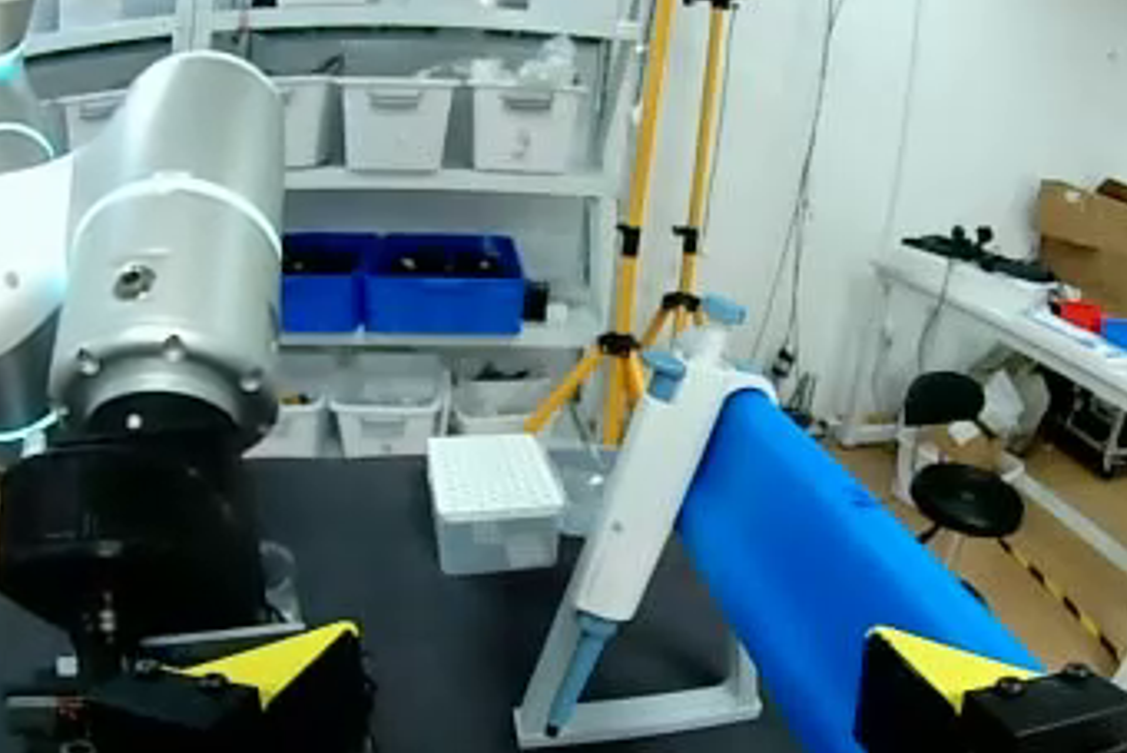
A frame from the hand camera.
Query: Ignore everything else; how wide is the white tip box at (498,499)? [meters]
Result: 0.108 meters
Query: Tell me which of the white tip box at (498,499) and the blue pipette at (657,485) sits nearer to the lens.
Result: the blue pipette
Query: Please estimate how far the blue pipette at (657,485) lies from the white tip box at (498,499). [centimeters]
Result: 30.5 centimeters
